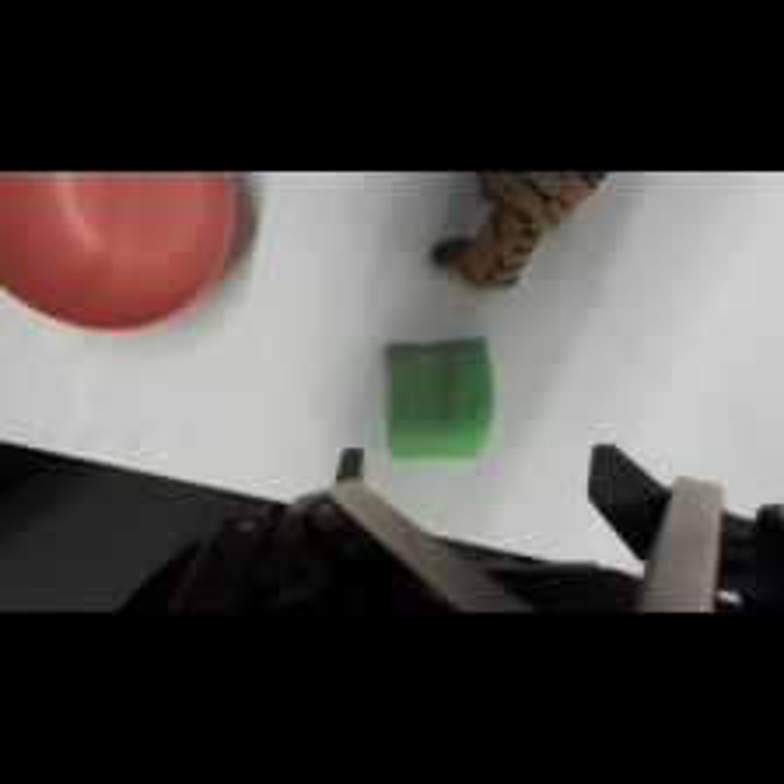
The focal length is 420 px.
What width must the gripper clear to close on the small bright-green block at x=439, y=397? 3.0 inches
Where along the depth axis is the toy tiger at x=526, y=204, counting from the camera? Maybe 9.5 inches.
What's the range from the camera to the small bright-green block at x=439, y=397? About 12.3 inches from the camera.
